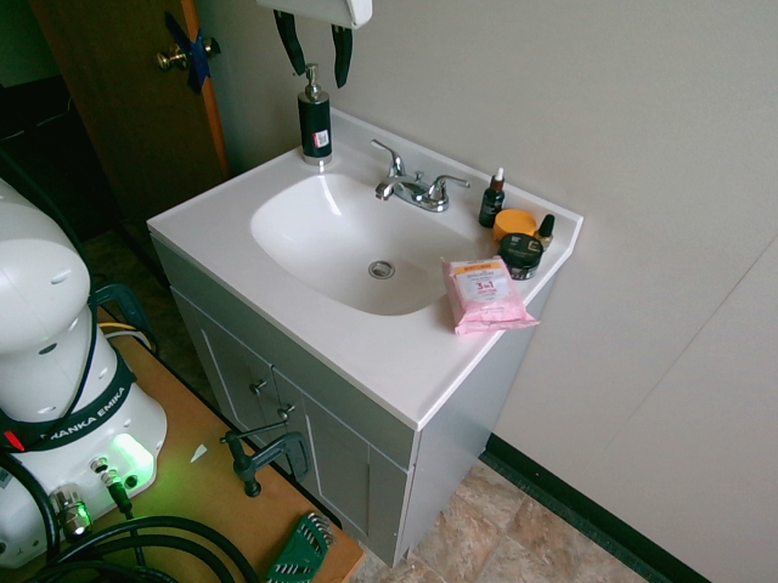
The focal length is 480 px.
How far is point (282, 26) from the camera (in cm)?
73.1
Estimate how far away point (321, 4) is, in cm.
65.8
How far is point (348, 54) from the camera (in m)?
0.72
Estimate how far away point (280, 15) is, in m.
0.72
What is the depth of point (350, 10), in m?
0.64
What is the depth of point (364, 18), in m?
0.65
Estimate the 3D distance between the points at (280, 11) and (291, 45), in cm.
4.8
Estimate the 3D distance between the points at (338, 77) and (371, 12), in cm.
10.9
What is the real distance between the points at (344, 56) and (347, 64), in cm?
1.8
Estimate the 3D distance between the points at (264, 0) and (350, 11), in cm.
16.2
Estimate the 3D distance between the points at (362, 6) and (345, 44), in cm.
7.2
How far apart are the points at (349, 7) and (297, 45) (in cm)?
14.8
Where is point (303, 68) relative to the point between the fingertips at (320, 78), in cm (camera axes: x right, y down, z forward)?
-3.0, -2.3, 1.5
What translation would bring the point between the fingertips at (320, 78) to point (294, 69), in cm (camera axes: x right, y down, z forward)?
-4.2, -1.6, 0.5
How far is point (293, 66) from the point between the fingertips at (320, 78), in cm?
4.8
